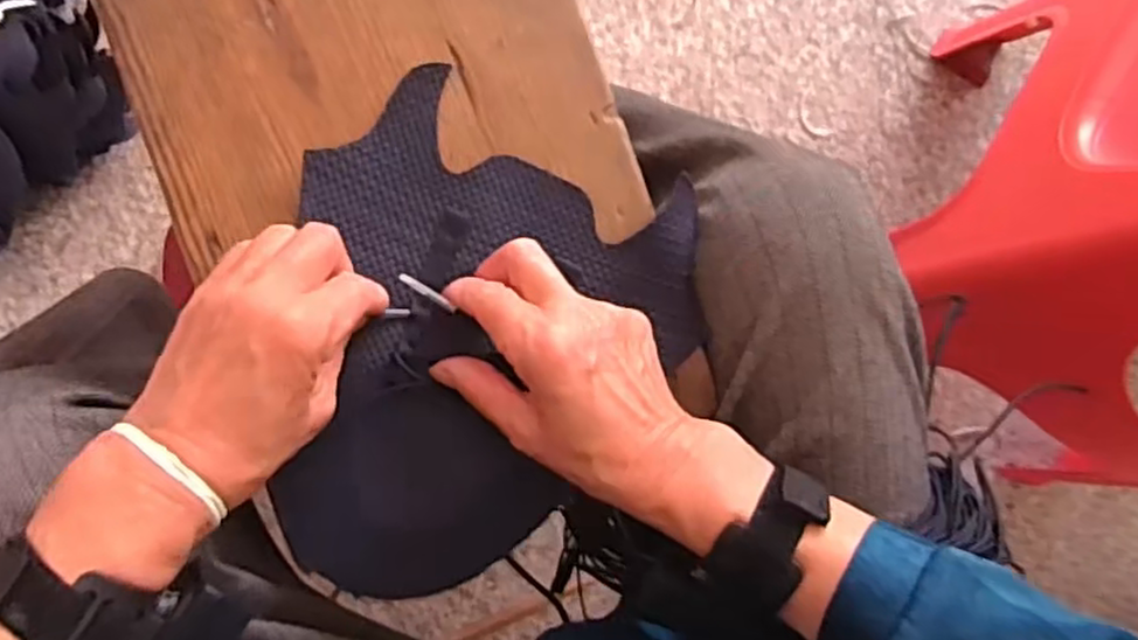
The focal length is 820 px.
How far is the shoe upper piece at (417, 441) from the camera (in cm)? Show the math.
Endpoints: (433, 62), (433, 594)
Real span ≈ 26.7 cm
Apparent span = 594 − 62 = 532 px
Distance = focal length × real span ÷ apparent span = 820 × 26.7 ÷ 532 = 41.2 cm
